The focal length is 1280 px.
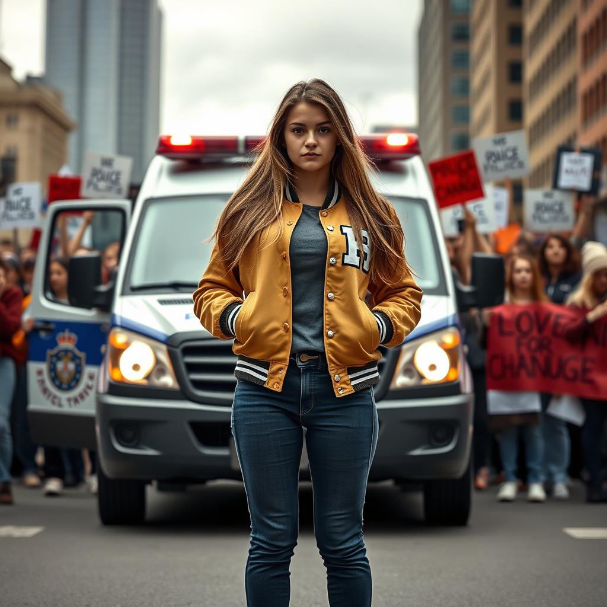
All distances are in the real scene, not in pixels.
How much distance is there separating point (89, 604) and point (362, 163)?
266cm

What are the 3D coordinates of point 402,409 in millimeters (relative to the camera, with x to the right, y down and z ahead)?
(572, 613, 7352)

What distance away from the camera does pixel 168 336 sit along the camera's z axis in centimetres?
739

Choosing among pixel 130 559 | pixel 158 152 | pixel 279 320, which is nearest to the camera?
pixel 279 320

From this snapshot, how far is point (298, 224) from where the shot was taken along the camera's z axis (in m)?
3.89

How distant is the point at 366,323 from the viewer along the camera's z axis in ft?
12.5

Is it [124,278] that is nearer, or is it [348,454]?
[348,454]

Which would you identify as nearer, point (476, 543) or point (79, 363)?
point (476, 543)

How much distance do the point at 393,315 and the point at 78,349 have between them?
5493mm

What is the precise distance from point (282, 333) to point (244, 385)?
0.74ft

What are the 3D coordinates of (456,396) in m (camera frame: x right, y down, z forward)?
(0.90, 0.55, 7.51)

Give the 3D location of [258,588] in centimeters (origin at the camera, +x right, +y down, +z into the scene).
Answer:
(-14, 85, 383)

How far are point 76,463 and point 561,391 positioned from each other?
410cm

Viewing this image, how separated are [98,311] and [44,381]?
0.68m

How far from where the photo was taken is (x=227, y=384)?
7.39m

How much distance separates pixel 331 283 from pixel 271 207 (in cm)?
31

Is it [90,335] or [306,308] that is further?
[90,335]

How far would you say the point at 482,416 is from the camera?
10.7 m

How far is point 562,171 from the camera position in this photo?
16.1 m

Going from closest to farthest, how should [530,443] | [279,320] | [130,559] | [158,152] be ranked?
[279,320] < [130,559] < [158,152] < [530,443]

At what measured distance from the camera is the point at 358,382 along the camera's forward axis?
12.6ft

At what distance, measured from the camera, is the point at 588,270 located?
10.2 m

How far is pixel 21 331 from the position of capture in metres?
9.93
